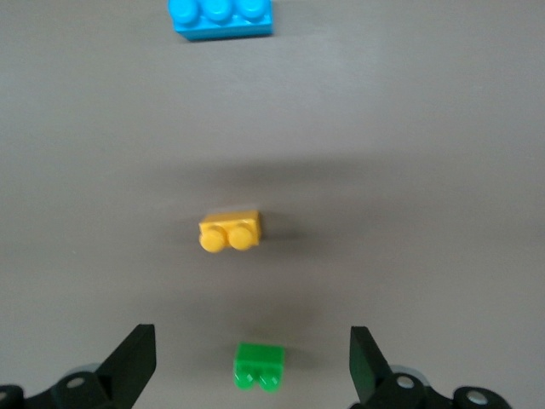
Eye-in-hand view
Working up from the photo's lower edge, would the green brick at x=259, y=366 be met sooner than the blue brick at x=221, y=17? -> yes
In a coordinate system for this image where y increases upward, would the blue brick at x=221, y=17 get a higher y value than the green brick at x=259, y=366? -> yes
